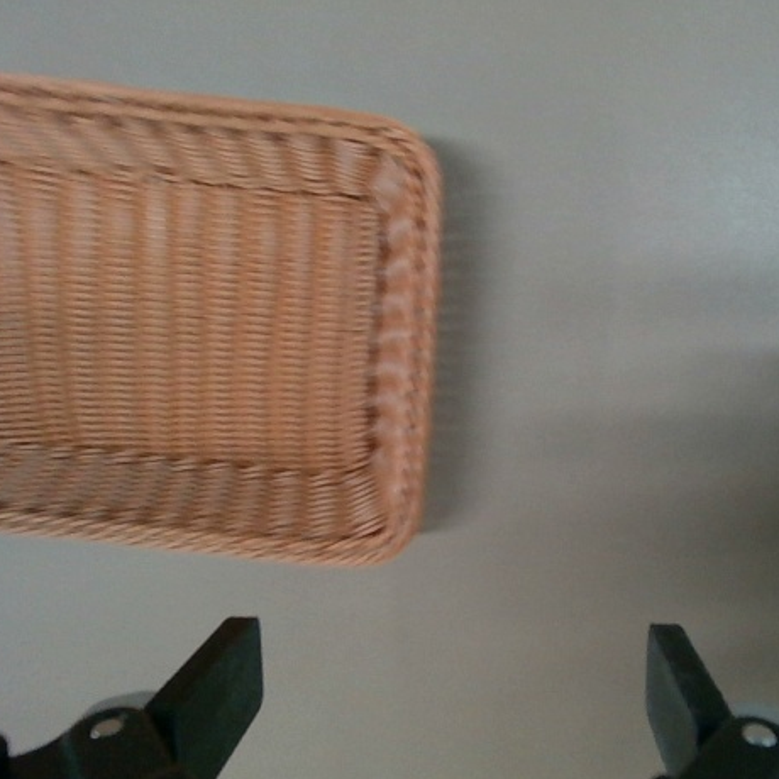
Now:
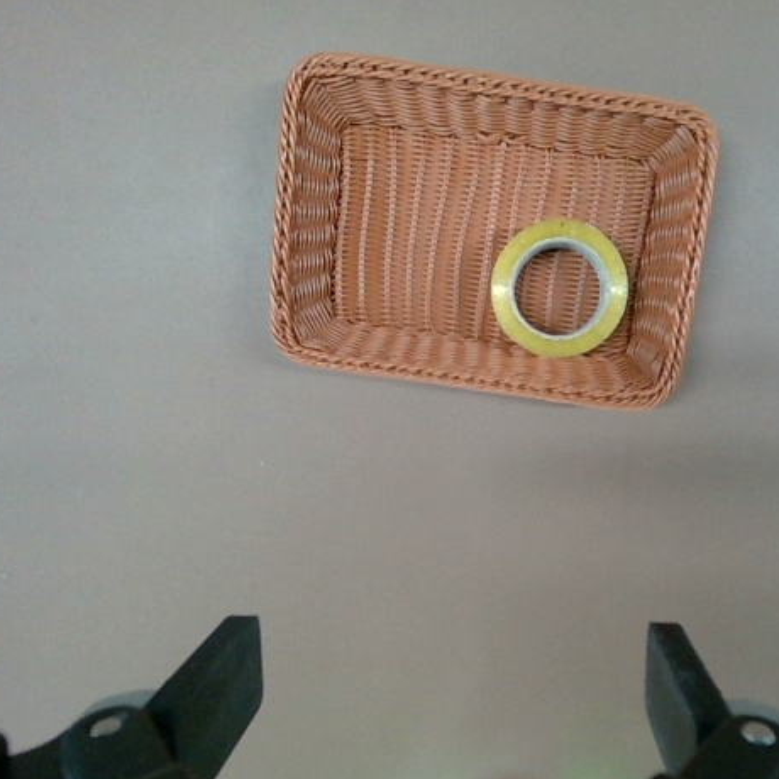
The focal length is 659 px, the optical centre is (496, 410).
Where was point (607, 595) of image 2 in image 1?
[384, 770]
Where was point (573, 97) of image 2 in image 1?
[209, 115]
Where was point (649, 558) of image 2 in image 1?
[435, 722]
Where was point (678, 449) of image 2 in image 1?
[458, 585]
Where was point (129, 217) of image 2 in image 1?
out of view
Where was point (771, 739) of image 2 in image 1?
on the gripper
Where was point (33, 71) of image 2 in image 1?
out of view
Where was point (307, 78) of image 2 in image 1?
out of view
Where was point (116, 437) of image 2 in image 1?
out of view
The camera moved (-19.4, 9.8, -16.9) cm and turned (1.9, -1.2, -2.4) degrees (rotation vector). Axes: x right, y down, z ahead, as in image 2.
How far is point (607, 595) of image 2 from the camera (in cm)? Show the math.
Match in image 1: (384, 770)
Lens distortion: small
Corrected for the turn = (384, 770) rotated by (-1.9, 1.2, 2.4) degrees = (381, 793)
Parallax in x = 381 - 607 = -226 px
Pixels from centre = 381 - 496 = -115 px
Depth = (focal length * move right - pixels from centre * move ahead) / parallax = (659 * (-19.4) - (-115) * (-16.9)) / (-226) = (-12784.6 - 1943.5) / (-226) = -14728.1 / (-226) = 65.2 cm
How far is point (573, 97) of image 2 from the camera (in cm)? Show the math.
Match in image 1: (209, 115)
Lens distortion: small
Corrected for the turn = (209, 115) rotated by (-1.9, 1.2, 2.4) degrees = (241, 132)
Parallax in x = 241 - 573 = -332 px
Pixels from centre = 241 - 496 = -255 px
Depth = (focal length * move right - pixels from centre * move ahead) / parallax = (659 * (-19.4) - (-255) * (-16.9)) / (-332) = (-12784.6 - 4309.5) / (-332) = -17094.1 / (-332) = 51.5 cm
